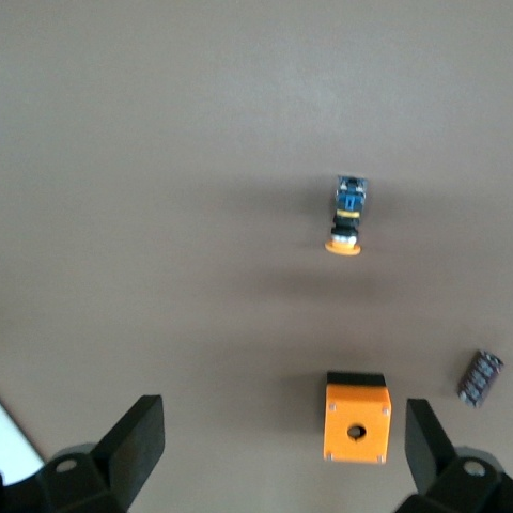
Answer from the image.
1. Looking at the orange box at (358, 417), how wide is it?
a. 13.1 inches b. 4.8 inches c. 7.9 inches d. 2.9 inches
d
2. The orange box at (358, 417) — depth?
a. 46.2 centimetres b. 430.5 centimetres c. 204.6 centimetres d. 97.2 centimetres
a
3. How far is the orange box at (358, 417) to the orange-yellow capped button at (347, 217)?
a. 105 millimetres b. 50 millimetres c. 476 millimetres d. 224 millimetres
d
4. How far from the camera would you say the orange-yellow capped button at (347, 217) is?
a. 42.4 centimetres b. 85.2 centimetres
a
